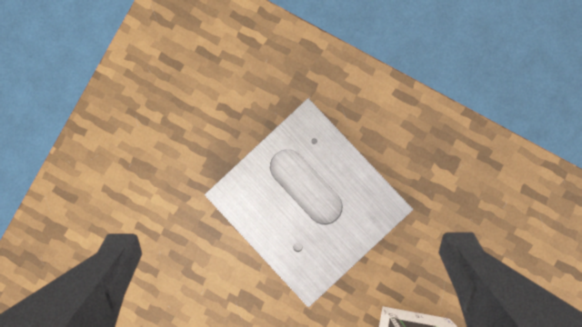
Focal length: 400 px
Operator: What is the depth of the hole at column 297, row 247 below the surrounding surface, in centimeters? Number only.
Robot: 0.7
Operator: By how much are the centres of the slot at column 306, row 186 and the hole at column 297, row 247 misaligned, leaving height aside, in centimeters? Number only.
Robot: 7.0
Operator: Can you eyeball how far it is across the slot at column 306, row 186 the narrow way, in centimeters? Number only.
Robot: 4.1
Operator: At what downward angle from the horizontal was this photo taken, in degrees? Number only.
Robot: 88
